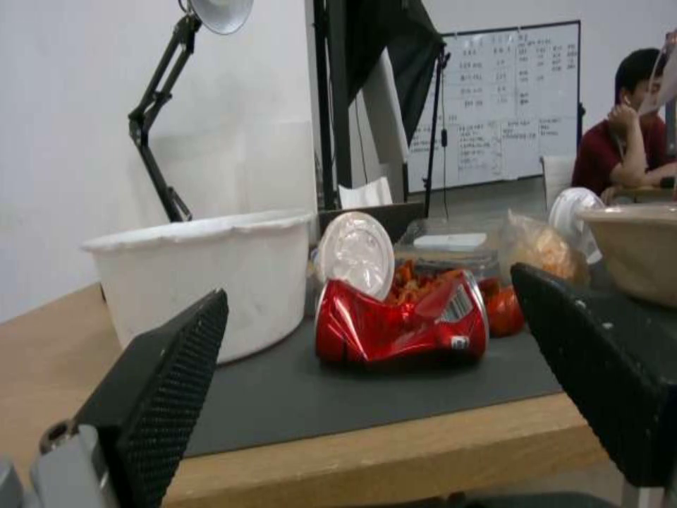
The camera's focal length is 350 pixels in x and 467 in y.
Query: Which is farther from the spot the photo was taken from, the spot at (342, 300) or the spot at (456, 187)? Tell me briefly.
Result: The spot at (456, 187).
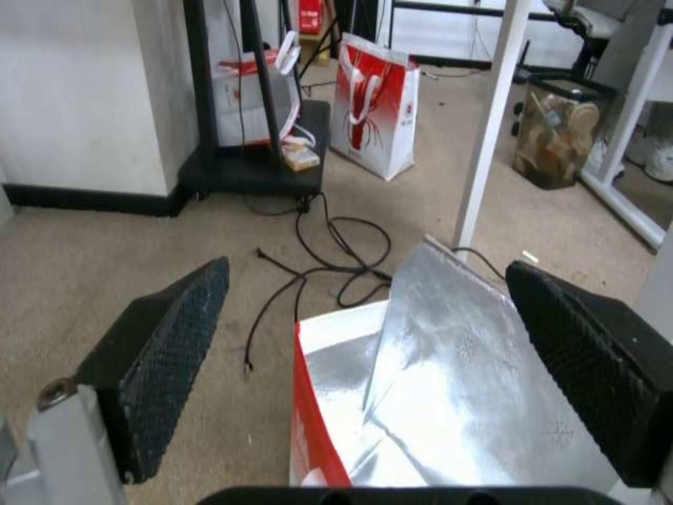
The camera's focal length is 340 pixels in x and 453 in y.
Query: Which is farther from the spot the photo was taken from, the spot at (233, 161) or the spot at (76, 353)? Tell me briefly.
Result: The spot at (233, 161).
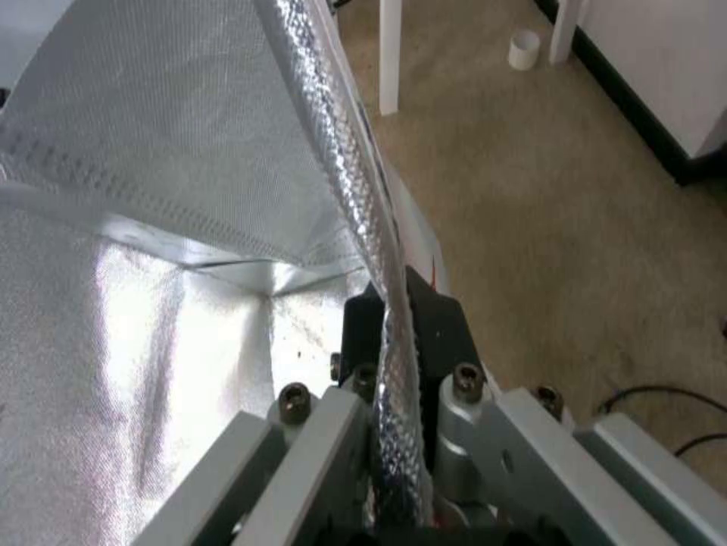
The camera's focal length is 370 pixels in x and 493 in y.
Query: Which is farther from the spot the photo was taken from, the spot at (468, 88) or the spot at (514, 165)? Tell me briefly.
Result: The spot at (468, 88).
